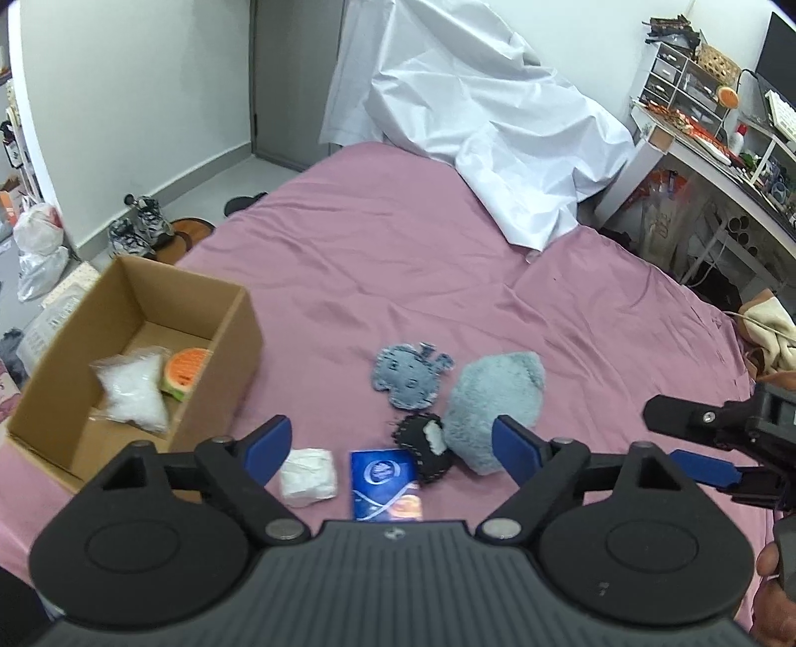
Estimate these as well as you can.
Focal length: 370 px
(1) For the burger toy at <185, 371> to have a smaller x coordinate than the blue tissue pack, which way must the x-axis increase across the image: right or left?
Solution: Right
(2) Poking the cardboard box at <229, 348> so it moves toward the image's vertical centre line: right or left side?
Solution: Left
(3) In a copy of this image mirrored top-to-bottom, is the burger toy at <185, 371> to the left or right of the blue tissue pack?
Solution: Left
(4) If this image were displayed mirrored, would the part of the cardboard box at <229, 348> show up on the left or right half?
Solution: Right
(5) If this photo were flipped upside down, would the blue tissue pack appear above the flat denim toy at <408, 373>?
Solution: Yes
